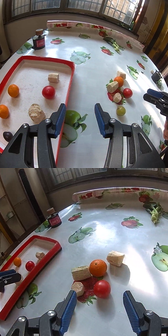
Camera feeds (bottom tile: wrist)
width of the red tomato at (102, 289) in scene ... 3.1 cm
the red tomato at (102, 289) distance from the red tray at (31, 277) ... 19.8 cm
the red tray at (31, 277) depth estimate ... 24.1 cm
